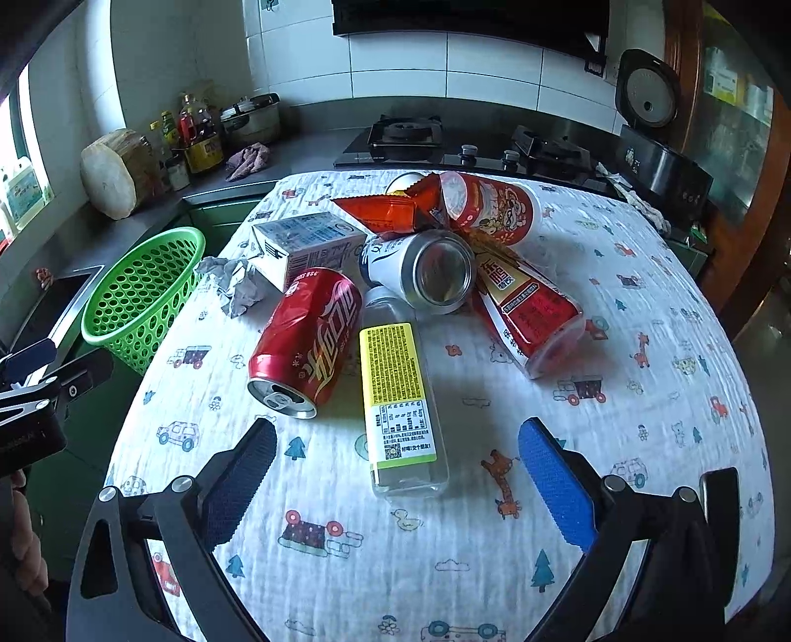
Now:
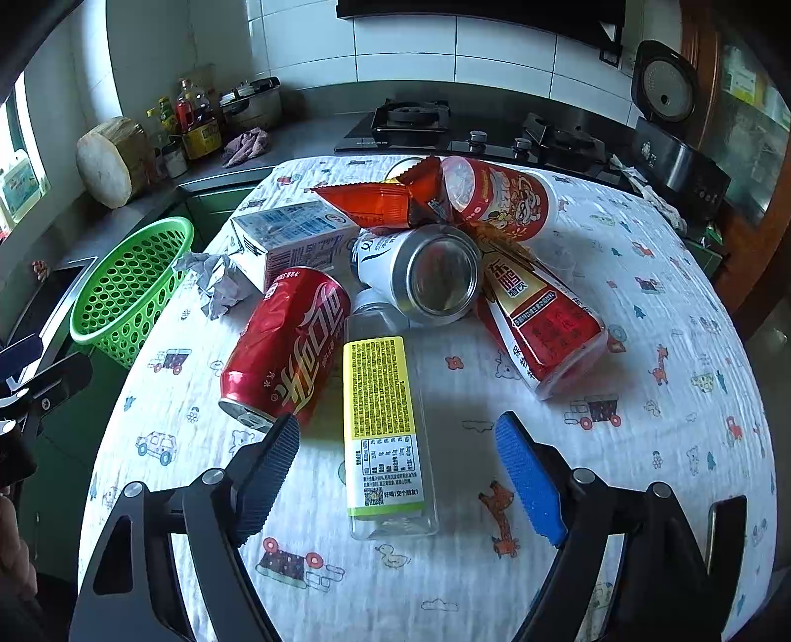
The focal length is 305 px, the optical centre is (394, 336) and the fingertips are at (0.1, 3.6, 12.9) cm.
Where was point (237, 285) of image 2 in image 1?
[255, 286]
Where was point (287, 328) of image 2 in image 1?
[310, 318]
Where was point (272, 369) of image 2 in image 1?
[299, 351]
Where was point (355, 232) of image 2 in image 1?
[362, 239]
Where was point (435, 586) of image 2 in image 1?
[447, 547]
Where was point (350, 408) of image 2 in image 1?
[368, 381]
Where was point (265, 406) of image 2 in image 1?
[293, 383]
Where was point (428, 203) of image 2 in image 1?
[429, 212]
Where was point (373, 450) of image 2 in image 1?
[390, 413]
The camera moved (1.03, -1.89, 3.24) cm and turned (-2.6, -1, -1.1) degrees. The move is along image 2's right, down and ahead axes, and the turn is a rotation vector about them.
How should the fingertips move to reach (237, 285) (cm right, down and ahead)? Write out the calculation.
Match in image 1: (255, 286)
Lens distortion: too large to triangulate
Depth ≈ 25.0 cm
Right of the camera ≈ -14.4 cm
Down from the camera ≈ -4.7 cm
Offset = (right, down, depth) − fingertips = (-14.4, -4.7, 25.0) − (0.1, 3.6, 12.9) = (-14.5, -8.3, 12.1) cm
Is that point where the fingertips would close? no
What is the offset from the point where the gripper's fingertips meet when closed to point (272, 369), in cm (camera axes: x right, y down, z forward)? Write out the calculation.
Match in image 1: (299, 351)
Lens distortion: small
With the camera's turn undone = (299, 351) rotated by (2.6, 1, 1.1) degrees = (305, 335)
Disparity in y = 335 − 369 = -34 px
Pixels from centre = 335 − 336 = -1 px
Depth = (focal length × move down − pixels from centre × move ahead) / disparity = (305 × (-1.89) − (-1) × 3.24) / (-34) = (-576.45 − (-3.24)) / (-34) = -573.21 / (-34) = 16.9 cm
Right of the camera ≈ -7.2 cm
Down from the camera ≈ 2.0 cm
Offset = (right, down, depth) − fingertips = (-7.2, 2.0, 16.9) − (0.1, 3.6, 12.9) = (-7.3, -1.6, 4.0) cm
Is that point where the fingertips would close? no
